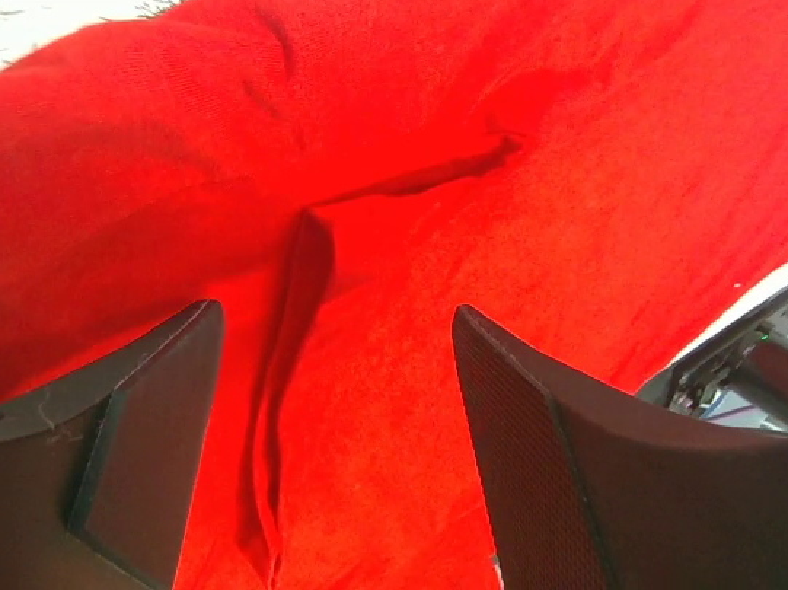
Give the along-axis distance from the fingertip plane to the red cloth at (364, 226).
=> 0.037 m
